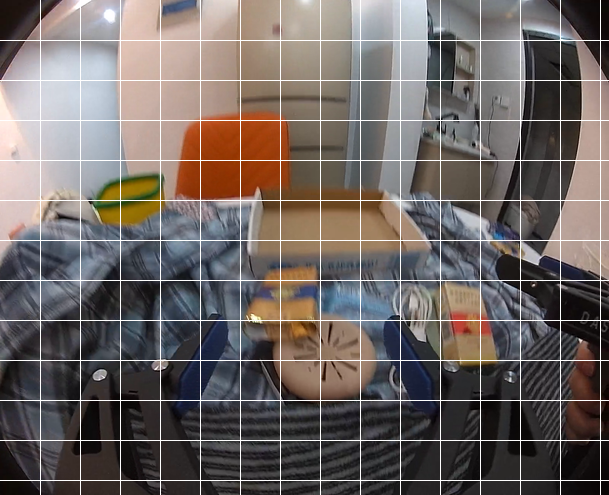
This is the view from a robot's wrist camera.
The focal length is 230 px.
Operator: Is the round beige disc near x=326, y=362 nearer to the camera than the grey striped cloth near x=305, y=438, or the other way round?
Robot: grey striped cloth
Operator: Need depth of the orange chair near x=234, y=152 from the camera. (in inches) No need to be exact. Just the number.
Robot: 24
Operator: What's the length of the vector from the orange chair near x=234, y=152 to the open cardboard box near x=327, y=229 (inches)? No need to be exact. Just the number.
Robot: 17
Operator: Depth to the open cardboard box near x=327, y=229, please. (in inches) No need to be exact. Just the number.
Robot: 15
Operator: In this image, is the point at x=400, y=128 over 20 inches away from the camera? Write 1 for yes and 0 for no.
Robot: 1
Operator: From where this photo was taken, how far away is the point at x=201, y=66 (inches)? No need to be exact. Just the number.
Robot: 40
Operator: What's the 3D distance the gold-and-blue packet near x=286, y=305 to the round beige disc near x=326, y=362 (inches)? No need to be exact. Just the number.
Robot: 2
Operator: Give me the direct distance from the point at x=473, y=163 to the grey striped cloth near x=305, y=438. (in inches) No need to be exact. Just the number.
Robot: 72
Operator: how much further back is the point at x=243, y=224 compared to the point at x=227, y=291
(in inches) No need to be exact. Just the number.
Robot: 6
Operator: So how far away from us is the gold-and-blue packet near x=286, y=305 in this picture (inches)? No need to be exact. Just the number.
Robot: 7
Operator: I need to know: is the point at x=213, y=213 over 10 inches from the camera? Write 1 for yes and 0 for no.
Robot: 1
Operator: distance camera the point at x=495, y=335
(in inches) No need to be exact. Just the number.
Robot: 8
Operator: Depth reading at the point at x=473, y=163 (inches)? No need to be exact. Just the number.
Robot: 49
